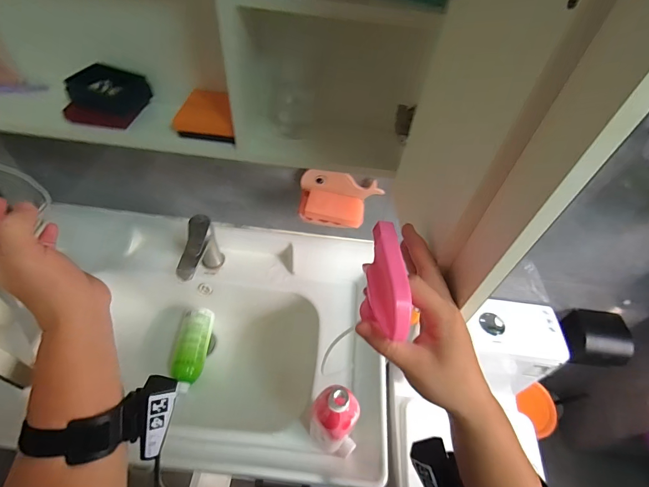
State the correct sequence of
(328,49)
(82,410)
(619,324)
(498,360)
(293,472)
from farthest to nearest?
(498,360) > (619,324) > (293,472) > (328,49) > (82,410)

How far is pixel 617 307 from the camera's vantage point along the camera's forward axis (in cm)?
90.8

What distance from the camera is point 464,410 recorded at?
0.867 ft

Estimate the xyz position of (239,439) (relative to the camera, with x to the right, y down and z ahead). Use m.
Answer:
(-0.137, 0.315, 0.557)

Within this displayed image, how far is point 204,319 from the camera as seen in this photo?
0.769 meters

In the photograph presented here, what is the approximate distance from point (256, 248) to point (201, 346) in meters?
0.246

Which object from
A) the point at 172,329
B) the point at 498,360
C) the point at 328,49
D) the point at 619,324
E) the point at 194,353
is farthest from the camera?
the point at 498,360

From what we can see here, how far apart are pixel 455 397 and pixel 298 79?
0.448m

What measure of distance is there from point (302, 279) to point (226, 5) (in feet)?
1.789

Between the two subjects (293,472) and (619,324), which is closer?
(293,472)

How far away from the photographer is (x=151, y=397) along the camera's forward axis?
314 mm

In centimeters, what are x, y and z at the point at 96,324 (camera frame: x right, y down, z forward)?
(-19.4, 6.9, 29.4)

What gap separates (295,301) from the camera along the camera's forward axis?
2.602 ft

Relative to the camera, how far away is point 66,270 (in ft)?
0.899

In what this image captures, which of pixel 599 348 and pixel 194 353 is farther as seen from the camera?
pixel 599 348

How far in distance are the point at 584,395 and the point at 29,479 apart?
1.529 metres

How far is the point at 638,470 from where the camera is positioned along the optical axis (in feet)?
3.878

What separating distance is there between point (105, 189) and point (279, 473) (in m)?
0.687

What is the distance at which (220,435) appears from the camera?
550mm

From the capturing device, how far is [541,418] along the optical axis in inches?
45.78

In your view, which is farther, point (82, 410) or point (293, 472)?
point (293, 472)

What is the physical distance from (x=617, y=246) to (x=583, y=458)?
1.036 meters

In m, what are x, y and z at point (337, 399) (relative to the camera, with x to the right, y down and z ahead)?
(0.018, 0.210, 0.466)
